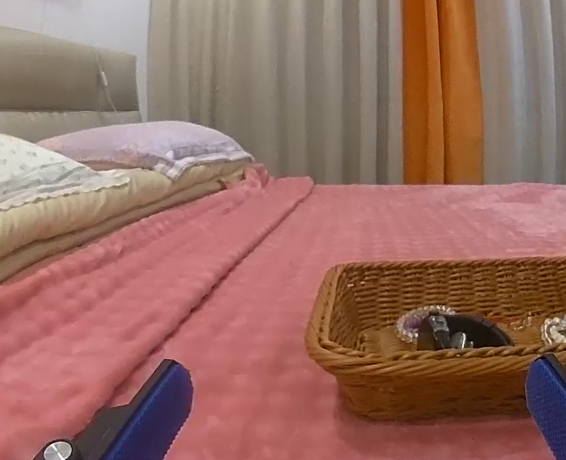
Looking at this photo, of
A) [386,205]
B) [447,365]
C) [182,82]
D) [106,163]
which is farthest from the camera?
[182,82]

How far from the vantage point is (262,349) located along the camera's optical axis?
0.35m

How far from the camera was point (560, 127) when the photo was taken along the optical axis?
179.7cm

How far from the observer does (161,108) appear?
2222mm

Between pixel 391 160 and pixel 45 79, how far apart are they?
157.3 centimetres

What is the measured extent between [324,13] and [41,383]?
6.790ft

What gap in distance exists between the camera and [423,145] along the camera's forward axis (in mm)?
1962

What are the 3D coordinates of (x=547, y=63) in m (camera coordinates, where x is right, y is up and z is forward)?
(1.319, 0.892, 1.729)

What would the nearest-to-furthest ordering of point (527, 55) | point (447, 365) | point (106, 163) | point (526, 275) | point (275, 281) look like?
1. point (447, 365)
2. point (526, 275)
3. point (275, 281)
4. point (106, 163)
5. point (527, 55)

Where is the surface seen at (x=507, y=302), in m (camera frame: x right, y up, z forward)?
(0.207, -0.067, 0.346)

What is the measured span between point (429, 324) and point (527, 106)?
2052 mm

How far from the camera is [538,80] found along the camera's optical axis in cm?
177.7

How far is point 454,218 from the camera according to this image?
0.85 m

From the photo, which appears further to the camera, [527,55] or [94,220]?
[527,55]

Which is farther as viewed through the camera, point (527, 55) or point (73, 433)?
point (527, 55)

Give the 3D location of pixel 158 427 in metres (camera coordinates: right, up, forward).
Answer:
(-0.033, -0.048, 0.093)

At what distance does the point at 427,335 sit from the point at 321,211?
0.76m

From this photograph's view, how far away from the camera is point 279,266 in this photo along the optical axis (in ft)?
1.93

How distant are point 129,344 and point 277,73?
6.282 feet

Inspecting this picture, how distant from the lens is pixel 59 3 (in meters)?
1.37

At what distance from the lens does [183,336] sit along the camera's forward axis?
0.38m

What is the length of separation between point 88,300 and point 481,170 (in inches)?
77.58

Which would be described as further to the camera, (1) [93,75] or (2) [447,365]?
(1) [93,75]
